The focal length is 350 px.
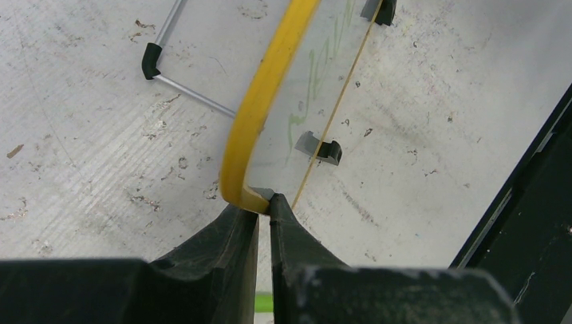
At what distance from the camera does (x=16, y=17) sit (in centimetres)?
23.2

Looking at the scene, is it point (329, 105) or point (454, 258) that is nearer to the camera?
point (329, 105)

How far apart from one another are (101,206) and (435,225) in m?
0.30

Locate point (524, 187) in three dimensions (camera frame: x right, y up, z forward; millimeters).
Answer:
(258, -27, 378)

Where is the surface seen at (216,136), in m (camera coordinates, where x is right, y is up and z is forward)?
(-0.055, 0.020, 0.274)

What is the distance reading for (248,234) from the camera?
10.6cm

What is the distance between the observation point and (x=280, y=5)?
29.4 centimetres

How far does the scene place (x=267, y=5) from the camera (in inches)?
11.42

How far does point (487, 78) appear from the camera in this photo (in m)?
0.36

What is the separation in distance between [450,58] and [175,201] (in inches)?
11.67

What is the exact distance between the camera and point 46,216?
23.4 centimetres

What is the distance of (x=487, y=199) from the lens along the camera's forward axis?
36.2 centimetres

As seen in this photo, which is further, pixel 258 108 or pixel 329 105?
pixel 329 105

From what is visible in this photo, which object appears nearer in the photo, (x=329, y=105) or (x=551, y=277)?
(x=329, y=105)

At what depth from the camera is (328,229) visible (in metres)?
0.30

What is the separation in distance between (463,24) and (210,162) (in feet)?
0.96
